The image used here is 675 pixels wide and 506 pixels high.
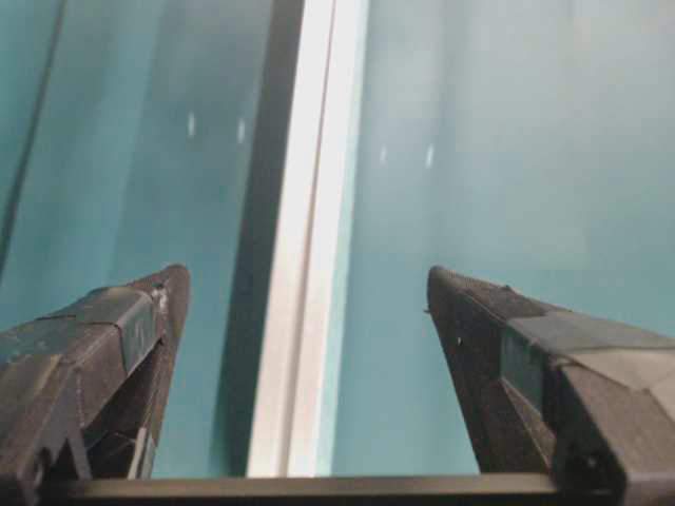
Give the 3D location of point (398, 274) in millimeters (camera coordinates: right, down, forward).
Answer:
(43, 15, 395)

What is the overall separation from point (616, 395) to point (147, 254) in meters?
0.334

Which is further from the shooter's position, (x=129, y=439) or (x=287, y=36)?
(x=287, y=36)

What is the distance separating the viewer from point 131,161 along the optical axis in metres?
0.404

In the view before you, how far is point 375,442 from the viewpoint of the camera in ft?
1.198

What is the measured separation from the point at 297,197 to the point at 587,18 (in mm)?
255

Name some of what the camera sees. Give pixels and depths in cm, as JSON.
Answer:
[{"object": "rail", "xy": [306, 264], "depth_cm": 36.5}]

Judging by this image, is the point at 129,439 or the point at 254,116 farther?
the point at 254,116

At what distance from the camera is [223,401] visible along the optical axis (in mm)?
363

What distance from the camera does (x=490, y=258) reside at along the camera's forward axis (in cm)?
40.3

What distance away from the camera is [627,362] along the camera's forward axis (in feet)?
0.287

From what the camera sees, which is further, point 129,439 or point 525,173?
point 525,173

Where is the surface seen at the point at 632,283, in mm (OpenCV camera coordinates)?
(184, 21, 402)

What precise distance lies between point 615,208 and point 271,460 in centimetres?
26.1

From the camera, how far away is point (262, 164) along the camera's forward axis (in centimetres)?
40.9

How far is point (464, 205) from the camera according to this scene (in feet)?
1.364

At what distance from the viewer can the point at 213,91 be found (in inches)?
16.74

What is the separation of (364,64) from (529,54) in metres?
0.116
